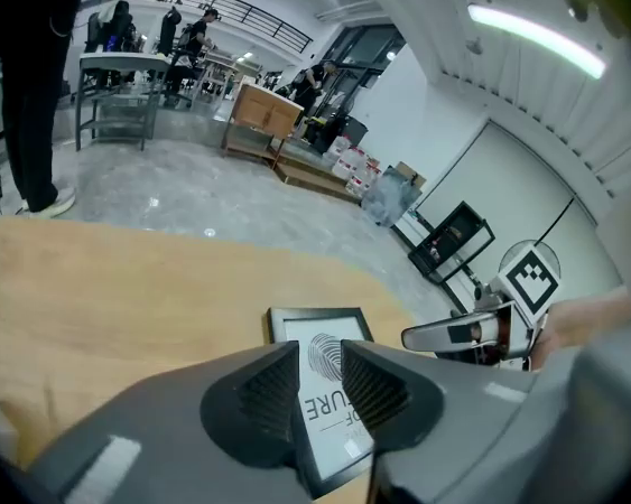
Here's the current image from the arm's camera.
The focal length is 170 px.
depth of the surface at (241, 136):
1.682 m
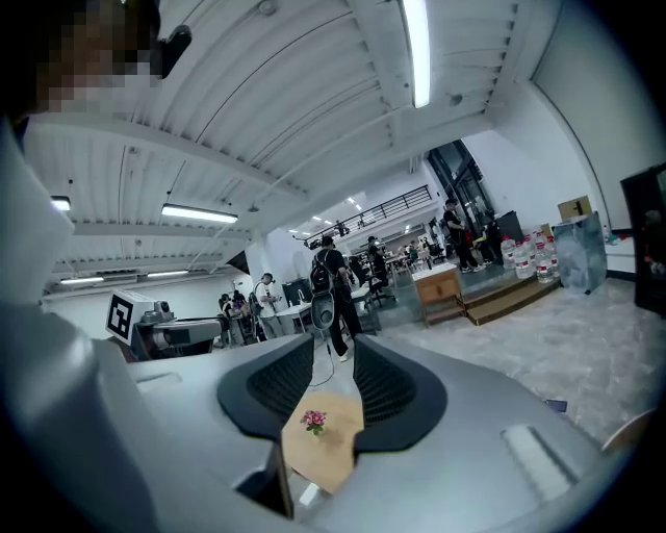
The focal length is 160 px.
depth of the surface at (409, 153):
2.158 m
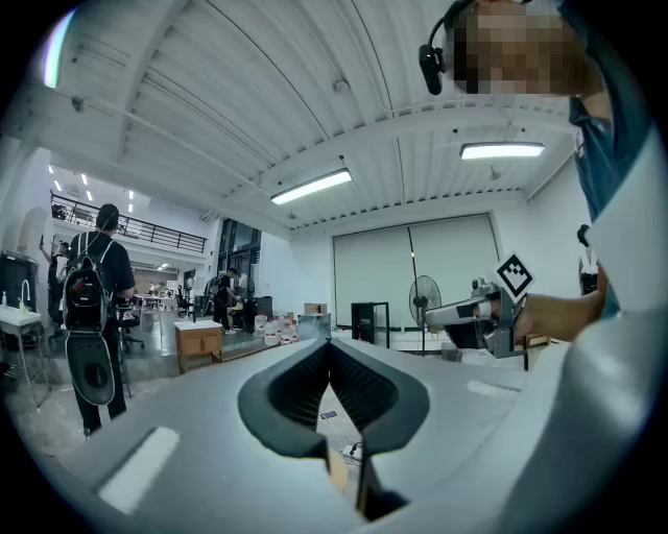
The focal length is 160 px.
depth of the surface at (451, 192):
2.400 m
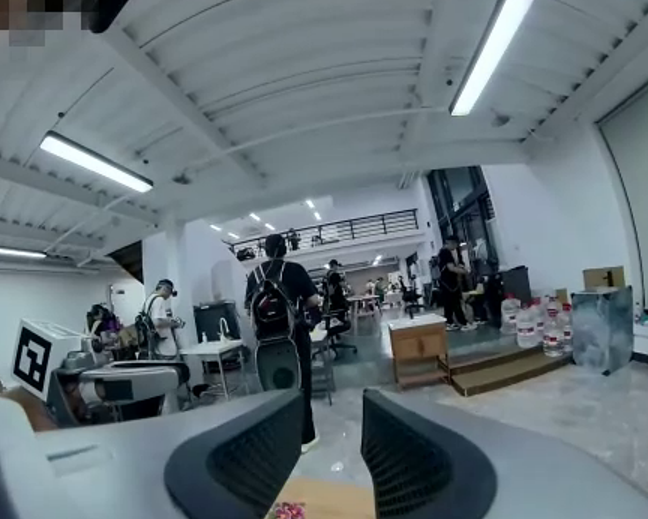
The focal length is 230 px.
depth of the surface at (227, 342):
2.624 m
